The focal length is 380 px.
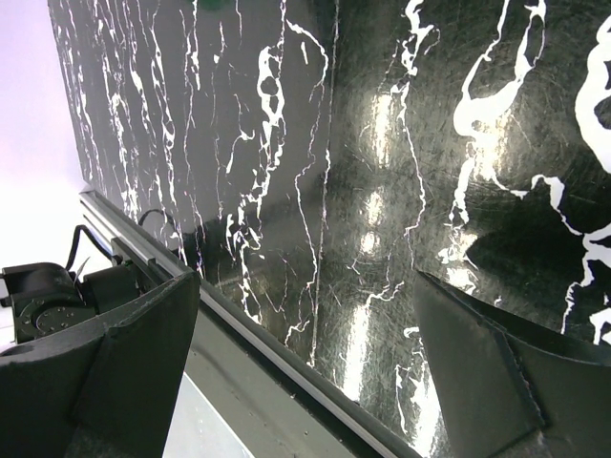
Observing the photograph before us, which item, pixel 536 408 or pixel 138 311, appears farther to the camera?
pixel 138 311

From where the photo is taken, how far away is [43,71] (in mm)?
591

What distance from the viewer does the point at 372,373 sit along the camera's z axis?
0.22 m

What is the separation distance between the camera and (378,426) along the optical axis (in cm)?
22.7

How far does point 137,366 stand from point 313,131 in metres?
0.15

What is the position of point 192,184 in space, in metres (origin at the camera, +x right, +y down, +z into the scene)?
(-0.104, -0.043, 0.331)

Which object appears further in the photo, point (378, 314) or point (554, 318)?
point (378, 314)

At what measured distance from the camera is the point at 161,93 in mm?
334

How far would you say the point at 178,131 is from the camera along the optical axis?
0.33 meters

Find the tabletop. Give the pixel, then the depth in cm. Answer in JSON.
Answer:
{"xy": [382, 143], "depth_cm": 17.3}

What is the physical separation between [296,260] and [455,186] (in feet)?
0.40

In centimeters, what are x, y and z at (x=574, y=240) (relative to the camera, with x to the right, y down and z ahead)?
(9.0, 0.3, 12.5)

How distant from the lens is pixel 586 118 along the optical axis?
0.377 ft

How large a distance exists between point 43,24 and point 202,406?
0.61 meters

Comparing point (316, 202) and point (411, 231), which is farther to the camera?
point (316, 202)

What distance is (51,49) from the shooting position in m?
0.59

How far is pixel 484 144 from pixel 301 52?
110 millimetres

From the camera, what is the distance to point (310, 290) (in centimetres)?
24.1
